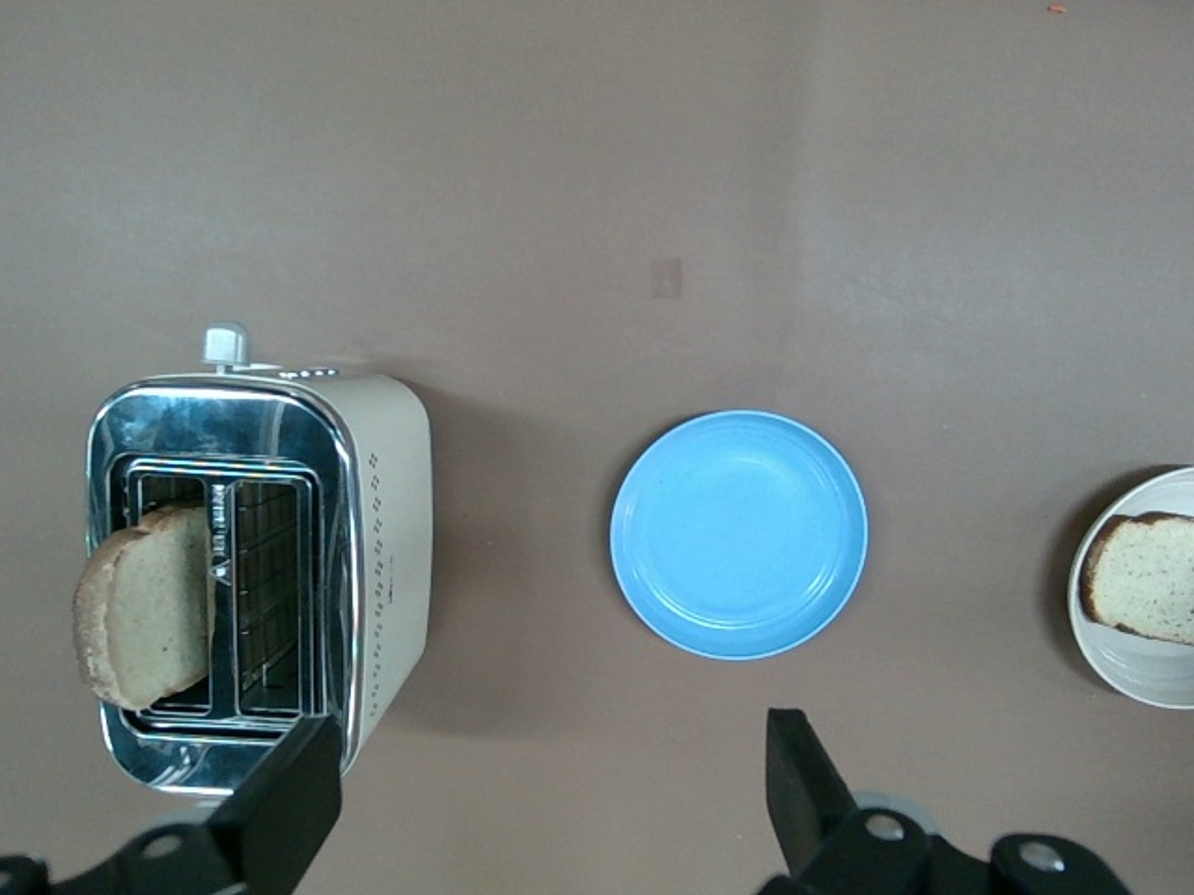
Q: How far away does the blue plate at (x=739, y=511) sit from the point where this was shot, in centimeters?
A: 57.1 centimeters
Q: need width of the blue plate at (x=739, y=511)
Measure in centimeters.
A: 19.9 centimeters
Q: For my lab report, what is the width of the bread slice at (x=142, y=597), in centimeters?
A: 7.4 centimeters
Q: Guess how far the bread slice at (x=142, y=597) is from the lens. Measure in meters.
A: 0.379 meters
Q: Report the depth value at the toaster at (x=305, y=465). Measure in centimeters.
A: 39.0 centimeters
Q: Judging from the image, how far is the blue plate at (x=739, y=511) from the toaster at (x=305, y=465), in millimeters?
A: 327 millimeters
